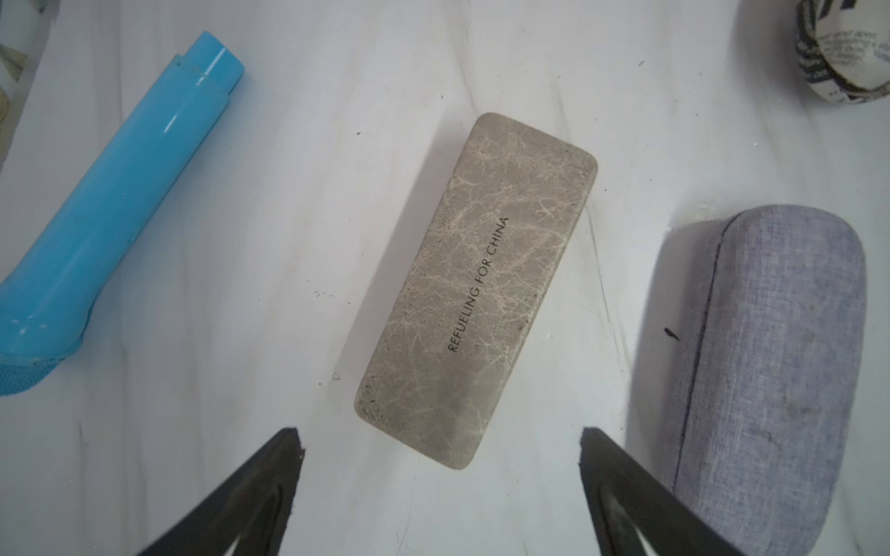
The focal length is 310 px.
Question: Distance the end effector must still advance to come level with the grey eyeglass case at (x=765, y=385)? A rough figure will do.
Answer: ~4 cm

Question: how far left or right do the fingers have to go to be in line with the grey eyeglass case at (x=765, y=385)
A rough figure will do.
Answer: 14 cm right

